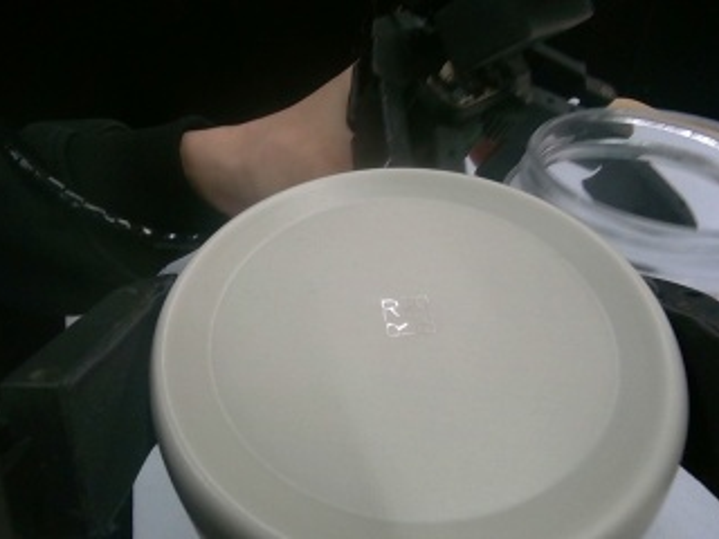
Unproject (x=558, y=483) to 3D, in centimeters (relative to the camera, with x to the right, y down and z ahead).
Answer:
(2.5, 2.7, 6.0)

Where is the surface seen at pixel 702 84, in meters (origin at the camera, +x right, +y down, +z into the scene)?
(0.936, -0.507, 1.334)

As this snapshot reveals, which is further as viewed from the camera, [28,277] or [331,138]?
[28,277]

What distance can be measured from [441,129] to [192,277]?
108mm

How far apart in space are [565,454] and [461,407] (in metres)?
0.014

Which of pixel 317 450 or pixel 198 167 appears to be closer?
pixel 317 450

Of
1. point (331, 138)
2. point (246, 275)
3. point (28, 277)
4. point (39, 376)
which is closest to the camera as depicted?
point (39, 376)

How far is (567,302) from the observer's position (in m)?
0.079

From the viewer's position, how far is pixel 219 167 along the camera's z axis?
0.774 ft

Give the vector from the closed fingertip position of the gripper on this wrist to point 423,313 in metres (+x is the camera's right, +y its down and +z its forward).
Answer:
(0.003, 0.000, -0.035)

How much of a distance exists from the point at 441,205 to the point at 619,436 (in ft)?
0.158

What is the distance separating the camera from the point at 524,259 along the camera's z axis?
0.085 metres

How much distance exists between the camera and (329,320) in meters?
0.076

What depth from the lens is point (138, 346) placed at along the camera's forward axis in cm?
7.4

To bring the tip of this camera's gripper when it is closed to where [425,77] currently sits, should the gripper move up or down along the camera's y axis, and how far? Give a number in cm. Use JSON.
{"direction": "up", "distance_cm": 6.8}

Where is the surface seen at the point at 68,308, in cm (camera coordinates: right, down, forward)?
(-16.9, 2.3, 28.1)

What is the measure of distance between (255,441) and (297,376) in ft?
0.035

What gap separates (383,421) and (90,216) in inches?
9.55

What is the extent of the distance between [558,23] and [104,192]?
22.4cm

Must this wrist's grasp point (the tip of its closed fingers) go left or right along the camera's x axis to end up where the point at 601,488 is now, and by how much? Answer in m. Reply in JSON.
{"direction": "right", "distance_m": 0.022}

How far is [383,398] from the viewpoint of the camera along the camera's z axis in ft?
0.224

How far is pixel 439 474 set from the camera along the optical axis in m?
0.061

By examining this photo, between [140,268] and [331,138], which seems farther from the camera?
[140,268]

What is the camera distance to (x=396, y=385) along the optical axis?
0.070 metres

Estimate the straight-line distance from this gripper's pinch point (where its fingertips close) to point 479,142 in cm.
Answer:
8.3

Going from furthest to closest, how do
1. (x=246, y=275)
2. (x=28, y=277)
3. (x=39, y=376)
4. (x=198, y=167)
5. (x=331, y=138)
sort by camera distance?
(x=28, y=277) > (x=198, y=167) > (x=331, y=138) > (x=246, y=275) > (x=39, y=376)

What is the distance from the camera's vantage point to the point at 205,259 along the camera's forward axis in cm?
8.2
